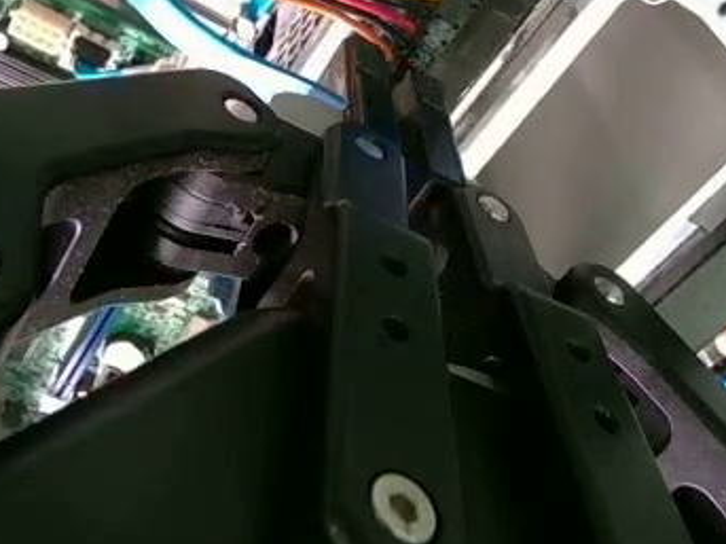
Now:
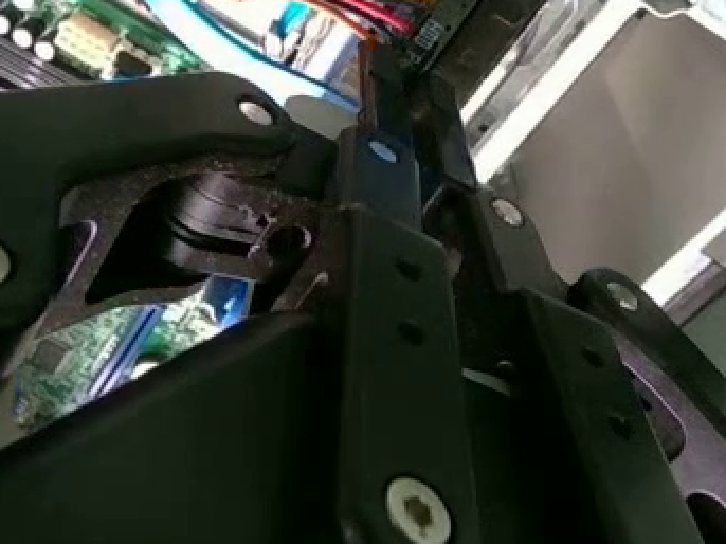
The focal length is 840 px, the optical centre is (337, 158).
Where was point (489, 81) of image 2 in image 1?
[487, 73]
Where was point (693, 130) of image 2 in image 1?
[659, 95]
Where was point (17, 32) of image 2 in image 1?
out of view
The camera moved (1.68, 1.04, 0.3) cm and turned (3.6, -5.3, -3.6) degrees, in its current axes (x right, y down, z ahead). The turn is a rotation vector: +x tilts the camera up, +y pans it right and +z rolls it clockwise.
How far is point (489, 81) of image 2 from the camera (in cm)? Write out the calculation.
Match in image 1: (487, 73)
Lens distortion: small
Corrected for the turn = (487, 73) rotated by (-3.6, 5.3, 3.6) degrees = (571, 137)
Shift in x = 571 - 489 = 82 px
Pixels from centre = 571 - 337 = 234 px
Depth = (focal length * move right - pixels from centre * move ahead) / shift = (840 * 1.68 - 234 * 0.3) / 82 = (1411.2 - 70.2) / 82 = 1341 / 82 = 16.4 cm
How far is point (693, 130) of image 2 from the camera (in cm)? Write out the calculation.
Match in image 1: (659, 95)
Lens distortion: small
Corrected for the turn = (659, 95) rotated by (-3.6, 5.3, 3.6) degrees = (753, 170)
Shift in x = 753 - 693 = 60 px
Pixels from centre = 753 - 337 = 416 px
Depth = (focal length * move right - pixels from centre * move ahead) / shift = (840 * 1.68 - 416 * 0.3) / 60 = (1411.2 - 124.8) / 60 = 1286.4 / 60 = 21.4 cm
